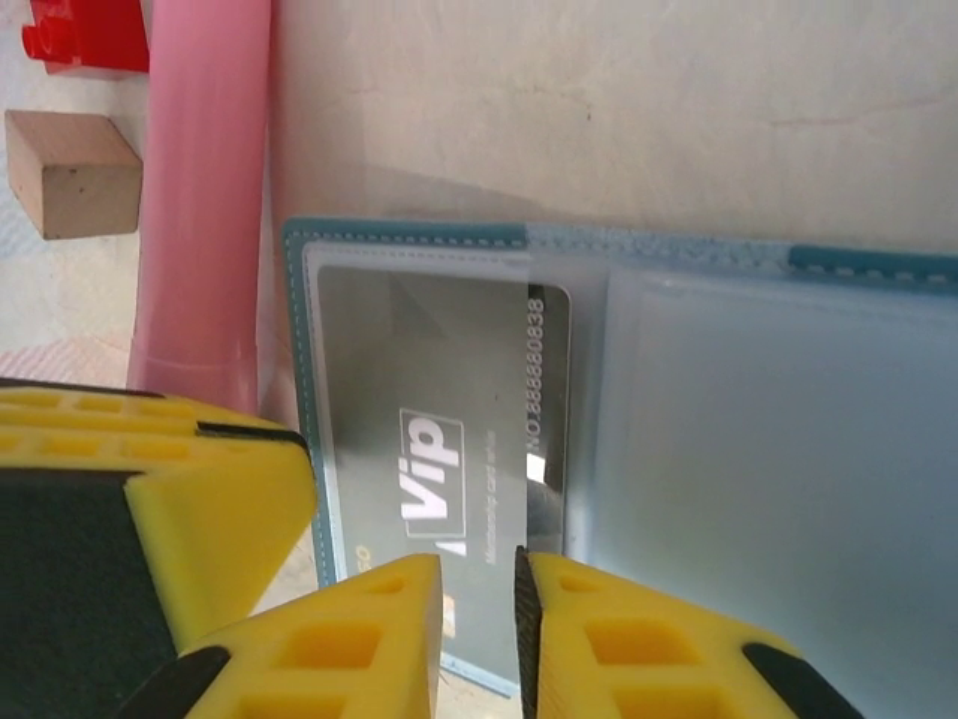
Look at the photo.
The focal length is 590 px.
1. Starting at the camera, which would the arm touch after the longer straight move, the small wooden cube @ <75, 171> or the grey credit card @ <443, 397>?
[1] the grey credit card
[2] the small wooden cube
2
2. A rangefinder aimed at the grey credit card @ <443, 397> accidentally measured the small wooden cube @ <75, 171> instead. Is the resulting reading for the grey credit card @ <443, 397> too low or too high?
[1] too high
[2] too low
1
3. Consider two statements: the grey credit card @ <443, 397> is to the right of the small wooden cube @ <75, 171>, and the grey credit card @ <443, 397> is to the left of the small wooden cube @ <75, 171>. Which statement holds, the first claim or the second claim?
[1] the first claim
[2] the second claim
1
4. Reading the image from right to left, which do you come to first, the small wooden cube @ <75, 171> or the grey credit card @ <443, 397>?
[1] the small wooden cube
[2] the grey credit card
2
